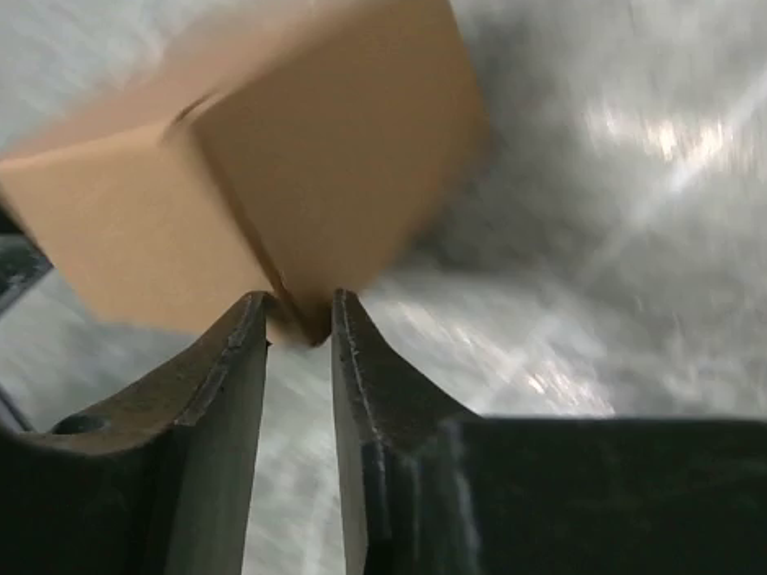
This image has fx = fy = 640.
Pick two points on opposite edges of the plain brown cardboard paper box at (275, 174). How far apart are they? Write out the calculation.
Physical span ≈ 13.6 cm
Opposite edges: (83, 298), (465, 53)
Apparent span = √((465 - 83)² + (298 - 53)²) = 454 px
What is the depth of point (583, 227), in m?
0.18
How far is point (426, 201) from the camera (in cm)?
17.9
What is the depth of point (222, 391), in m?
0.10
